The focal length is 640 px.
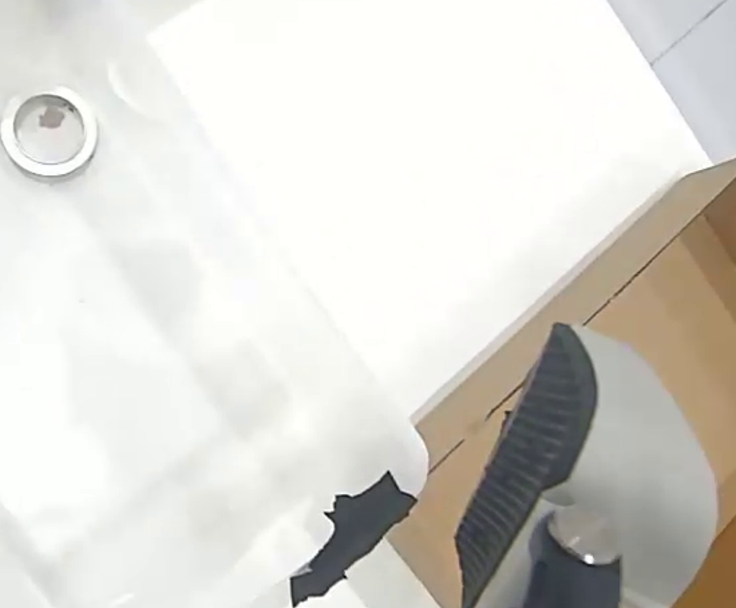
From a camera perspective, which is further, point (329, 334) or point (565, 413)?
point (329, 334)

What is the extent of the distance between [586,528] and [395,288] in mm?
316

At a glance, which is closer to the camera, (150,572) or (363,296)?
(150,572)

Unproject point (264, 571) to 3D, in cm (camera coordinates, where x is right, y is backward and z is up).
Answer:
(-5.8, -35.0, -15.0)

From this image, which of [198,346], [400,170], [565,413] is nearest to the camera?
[565,413]

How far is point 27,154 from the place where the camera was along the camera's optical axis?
1.034ft

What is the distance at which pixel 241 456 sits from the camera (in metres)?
0.350

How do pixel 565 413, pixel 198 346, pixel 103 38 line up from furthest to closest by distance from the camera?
pixel 198 346, pixel 103 38, pixel 565 413

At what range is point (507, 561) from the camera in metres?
0.086

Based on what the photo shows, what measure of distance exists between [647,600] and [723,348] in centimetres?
45.7

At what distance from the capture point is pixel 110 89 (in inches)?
13.13

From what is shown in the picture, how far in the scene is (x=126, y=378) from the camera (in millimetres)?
330

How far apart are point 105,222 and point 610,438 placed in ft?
1.002

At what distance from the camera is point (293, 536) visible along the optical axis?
358mm

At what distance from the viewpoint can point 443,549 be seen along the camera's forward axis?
347 mm

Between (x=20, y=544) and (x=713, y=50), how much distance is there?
58.19 inches

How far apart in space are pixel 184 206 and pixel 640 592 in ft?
1.016

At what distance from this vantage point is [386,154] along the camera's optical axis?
0.405m

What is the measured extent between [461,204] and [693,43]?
1.161 metres

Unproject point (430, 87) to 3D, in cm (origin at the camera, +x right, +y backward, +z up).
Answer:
(3.7, -42.2, 13.2)

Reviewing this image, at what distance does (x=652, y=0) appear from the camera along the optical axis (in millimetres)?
1315

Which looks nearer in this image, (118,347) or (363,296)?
(118,347)

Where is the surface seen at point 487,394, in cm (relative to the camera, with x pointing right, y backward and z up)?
(6.1, -36.4, -5.2)
